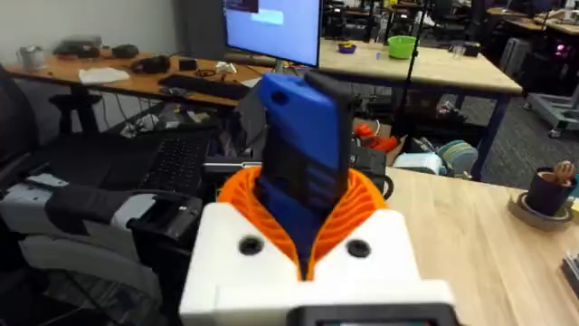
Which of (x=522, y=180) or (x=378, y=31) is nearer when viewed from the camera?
(x=522, y=180)

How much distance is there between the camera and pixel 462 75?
2.595 meters

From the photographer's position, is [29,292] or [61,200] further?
[29,292]

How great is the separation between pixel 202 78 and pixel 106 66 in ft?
1.967

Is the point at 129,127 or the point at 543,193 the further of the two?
the point at 129,127

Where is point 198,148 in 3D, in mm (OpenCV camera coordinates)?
(-265, -25, 927)

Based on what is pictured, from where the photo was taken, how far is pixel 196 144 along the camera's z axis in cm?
94.8

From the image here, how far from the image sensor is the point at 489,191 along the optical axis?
0.892 meters

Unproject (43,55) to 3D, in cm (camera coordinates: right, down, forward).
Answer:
(-139.4, -57.1, 184.8)

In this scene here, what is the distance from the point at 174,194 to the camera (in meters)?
0.415

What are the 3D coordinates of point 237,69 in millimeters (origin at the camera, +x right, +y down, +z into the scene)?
(-359, -569, 2128)

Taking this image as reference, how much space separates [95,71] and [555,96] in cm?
601.6

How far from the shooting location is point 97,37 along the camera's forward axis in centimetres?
235.6

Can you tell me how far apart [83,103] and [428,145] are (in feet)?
6.144

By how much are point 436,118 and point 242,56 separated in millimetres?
1697

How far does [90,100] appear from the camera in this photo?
1.936m

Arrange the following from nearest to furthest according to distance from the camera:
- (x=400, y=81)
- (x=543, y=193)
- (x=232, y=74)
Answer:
(x=543, y=193) < (x=232, y=74) < (x=400, y=81)

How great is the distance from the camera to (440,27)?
6.401 meters

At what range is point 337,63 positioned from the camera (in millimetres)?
2624

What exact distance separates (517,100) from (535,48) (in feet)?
2.858

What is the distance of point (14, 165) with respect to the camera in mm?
1588

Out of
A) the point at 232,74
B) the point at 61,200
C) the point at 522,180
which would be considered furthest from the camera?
the point at 522,180

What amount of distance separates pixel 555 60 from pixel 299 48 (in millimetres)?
5300
